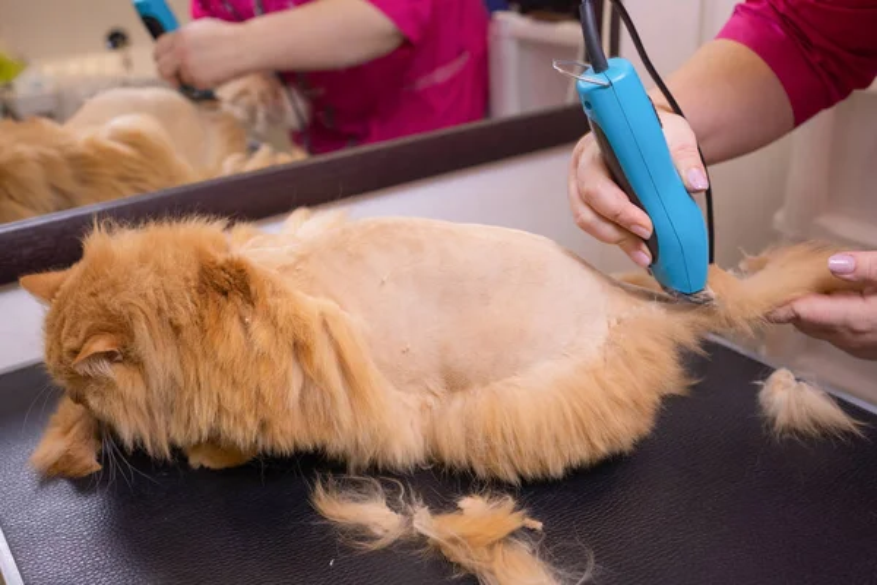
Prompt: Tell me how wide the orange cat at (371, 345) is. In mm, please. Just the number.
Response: 165

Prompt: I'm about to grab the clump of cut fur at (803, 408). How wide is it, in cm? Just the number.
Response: 4.1

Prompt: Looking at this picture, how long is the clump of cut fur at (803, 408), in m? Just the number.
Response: 0.083

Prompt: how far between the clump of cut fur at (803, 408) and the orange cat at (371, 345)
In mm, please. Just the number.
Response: 328

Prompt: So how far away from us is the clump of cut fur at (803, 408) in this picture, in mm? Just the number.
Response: 895

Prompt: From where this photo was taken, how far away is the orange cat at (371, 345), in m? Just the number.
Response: 0.829

